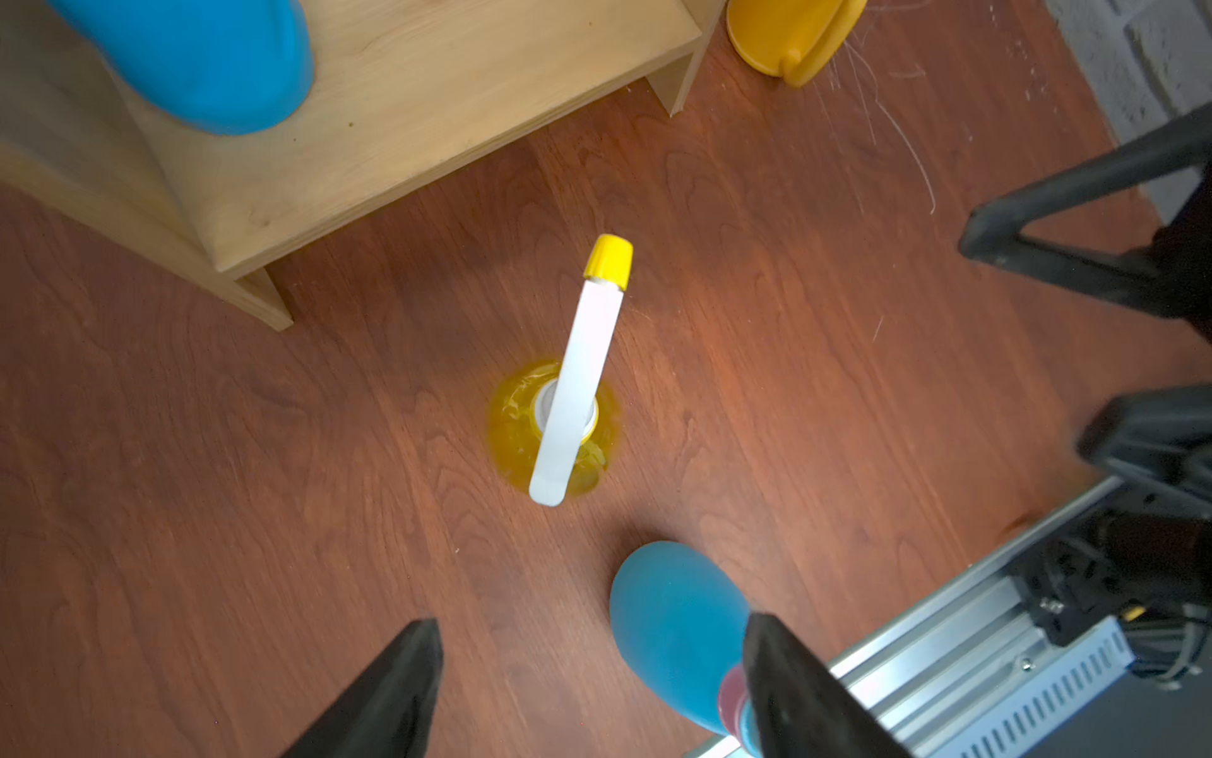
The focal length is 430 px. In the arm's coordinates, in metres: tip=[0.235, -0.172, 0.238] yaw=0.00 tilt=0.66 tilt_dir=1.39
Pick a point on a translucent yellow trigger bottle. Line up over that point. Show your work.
Translucent yellow trigger bottle: pixel (565, 421)
Where the gripper would land: (554, 520)
Offset right in the image ≈ -0.005 m, ignoring height (the point only appears right of the landing spot because of the viewpoint)
Offset up in the image ≈ 0.049 m
Image right, in the arm's axes = (cos(yaw), sin(yaw)) = (cos(0.00), sin(0.00)) = (1.000, 0.000)
Image up, in the arm's axes = (-sin(yaw), cos(yaw)) = (0.000, 1.000)
Move = offset right * image right + offset up * image up = -0.005 * (1.000, 0.000) + 0.049 * (0.000, 1.000) = (-0.005, 0.049) m
Target = tip + move = (0.235, -0.172) + (-0.005, 0.049) = (0.230, -0.123) m
Length of the move = sqrt((-0.005)^2 + 0.049^2) = 0.049 m
Lined up before the move (within 0.02 m)? 0.049 >= 0.02, so no
